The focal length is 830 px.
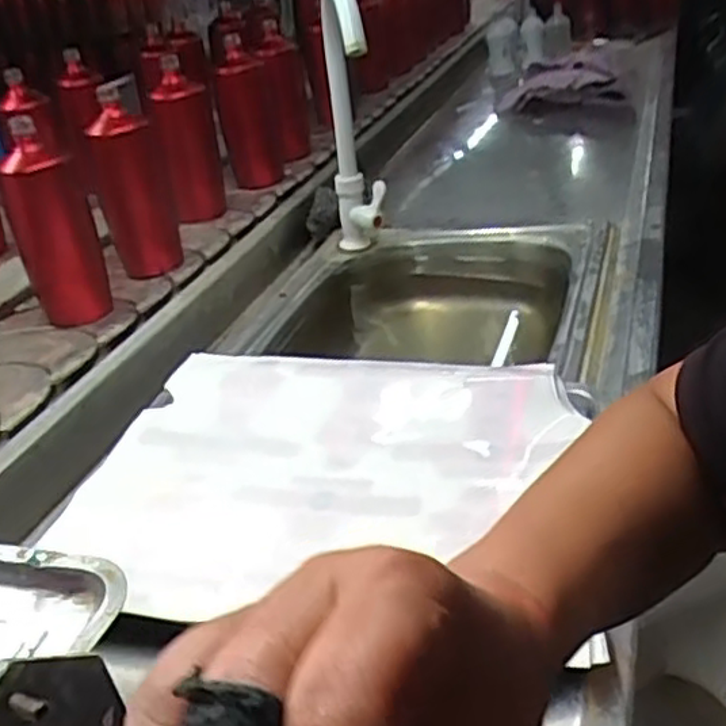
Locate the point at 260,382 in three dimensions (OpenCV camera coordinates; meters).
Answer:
(-0.090, 0.018, 0.724)

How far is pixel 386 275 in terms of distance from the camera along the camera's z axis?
3.434 feet

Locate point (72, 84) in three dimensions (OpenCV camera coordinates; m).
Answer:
(-0.495, -0.472, 1.431)

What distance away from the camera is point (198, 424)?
2.281ft

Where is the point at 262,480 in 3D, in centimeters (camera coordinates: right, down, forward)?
(-7.6, 8.8, 61.4)

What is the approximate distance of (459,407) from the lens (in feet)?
2.125

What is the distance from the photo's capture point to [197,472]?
0.634 m

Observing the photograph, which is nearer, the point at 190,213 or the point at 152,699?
the point at 152,699

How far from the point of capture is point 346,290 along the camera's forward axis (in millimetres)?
1033

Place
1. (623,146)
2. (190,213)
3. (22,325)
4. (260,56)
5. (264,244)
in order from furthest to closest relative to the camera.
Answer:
(190,213) > (623,146) > (260,56) > (264,244) > (22,325)

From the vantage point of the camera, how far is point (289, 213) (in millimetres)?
1136

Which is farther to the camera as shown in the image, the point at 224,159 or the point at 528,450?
the point at 224,159

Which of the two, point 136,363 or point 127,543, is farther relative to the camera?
point 136,363

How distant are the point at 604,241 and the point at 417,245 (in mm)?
231

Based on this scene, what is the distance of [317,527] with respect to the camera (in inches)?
22.26

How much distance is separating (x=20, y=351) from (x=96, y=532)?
38.1cm

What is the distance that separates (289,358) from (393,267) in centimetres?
34.0

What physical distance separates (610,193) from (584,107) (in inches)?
8.42

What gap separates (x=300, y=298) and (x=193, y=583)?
48.9 cm

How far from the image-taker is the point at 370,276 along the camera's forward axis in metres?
1.044

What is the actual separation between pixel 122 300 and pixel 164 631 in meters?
0.547

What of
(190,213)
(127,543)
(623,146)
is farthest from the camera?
(190,213)

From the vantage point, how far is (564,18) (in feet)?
6.319
